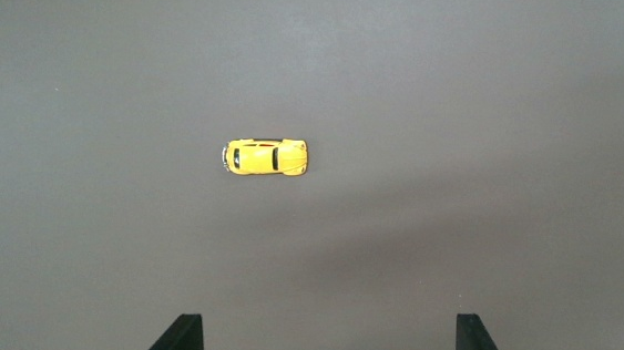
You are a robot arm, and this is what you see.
The forward offset of the yellow beetle car at x=245, y=156 from the gripper's fingertips along the tool axis is 38.9 centimeters.
Lining the jaws up with the yellow beetle car at x=245, y=156 requires a translation of 13.4 centimeters left and 3.1 centimeters up.
